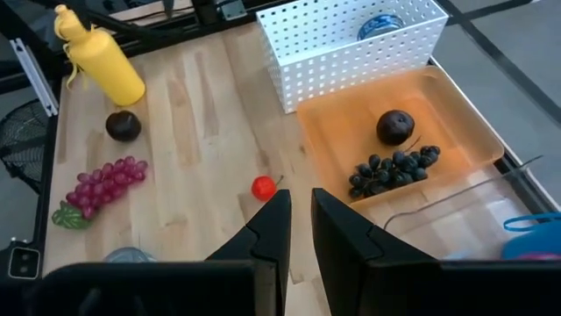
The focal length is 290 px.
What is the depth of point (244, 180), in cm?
47.7
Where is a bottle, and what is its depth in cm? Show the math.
Position in the image: (94, 53)
Edges: (84, 72), (110, 35)
Apparent size = sqrt((110 - 84)^2 + (72 - 35)^2) = 45 px
Physical size ≈ 8.0 cm
Depth = focal length * physical size / apparent size = 290 * 8.0 / 45 = 51.6 cm
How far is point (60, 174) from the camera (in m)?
0.52
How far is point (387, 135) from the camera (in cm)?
45.1
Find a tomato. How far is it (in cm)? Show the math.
Position in the image: (264, 187)
Edges: (255, 196), (272, 179)
Apparent size = sqrt((272 - 255)^2 + (196 - 179)^2) = 24 px
Physical size ≈ 3.7 cm
Depth = focal length * physical size / apparent size = 290 * 3.7 / 24 = 44.7 cm
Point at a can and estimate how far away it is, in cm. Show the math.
Position in the image: (384, 23)
Edges: (359, 31), (400, 18)
Apparent size = sqrt((400 - 359)^2 + (31 - 18)^2) = 43 px
Physical size ≈ 7.3 cm
Depth = focal length * physical size / apparent size = 290 * 7.3 / 43 = 49.2 cm
